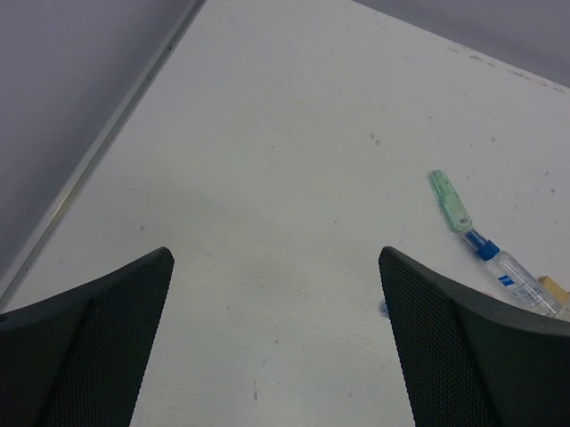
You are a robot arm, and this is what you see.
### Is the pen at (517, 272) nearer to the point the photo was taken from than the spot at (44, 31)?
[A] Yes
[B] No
[B] No

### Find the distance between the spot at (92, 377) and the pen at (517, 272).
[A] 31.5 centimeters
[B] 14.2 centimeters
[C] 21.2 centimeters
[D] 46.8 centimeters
[D] 46.8 centimeters

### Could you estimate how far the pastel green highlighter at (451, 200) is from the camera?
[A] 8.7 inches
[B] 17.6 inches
[B] 17.6 inches

